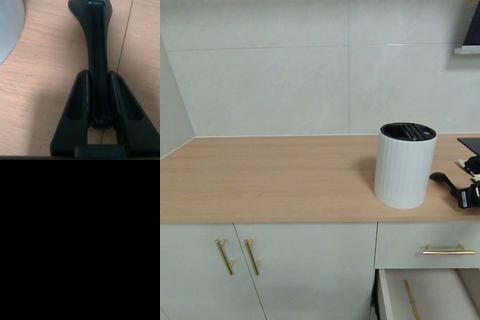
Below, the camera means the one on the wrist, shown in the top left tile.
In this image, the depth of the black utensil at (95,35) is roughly 6 inches.
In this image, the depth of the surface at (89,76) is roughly 5 inches.
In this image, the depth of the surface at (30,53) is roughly 6 inches.
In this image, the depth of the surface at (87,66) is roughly 6 inches.
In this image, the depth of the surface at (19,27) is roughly 6 inches.
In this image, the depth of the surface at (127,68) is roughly 6 inches.
